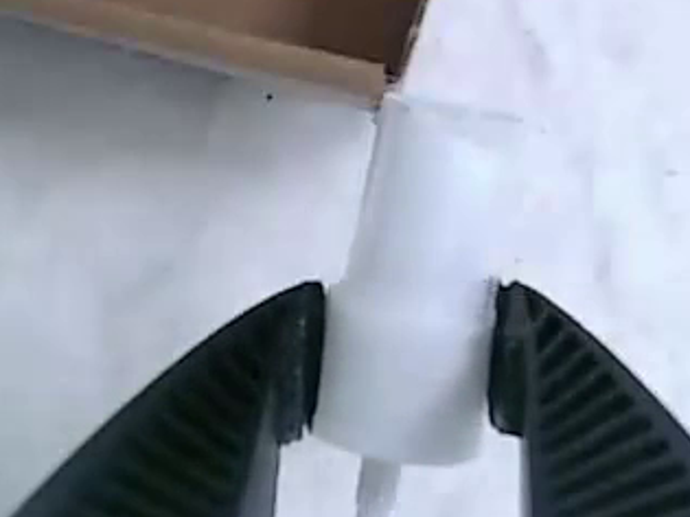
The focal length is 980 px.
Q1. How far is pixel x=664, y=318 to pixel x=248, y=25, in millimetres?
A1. About 107 millimetres apart.

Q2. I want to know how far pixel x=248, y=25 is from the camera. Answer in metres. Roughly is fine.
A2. Maybe 0.21 metres.

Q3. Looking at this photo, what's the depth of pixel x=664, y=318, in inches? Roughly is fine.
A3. 8 inches or so.

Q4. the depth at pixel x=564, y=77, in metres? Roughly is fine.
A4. Close to 0.20 metres.

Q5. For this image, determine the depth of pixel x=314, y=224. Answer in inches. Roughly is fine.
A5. Around 8 inches.

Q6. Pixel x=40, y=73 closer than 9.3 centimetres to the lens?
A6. No.

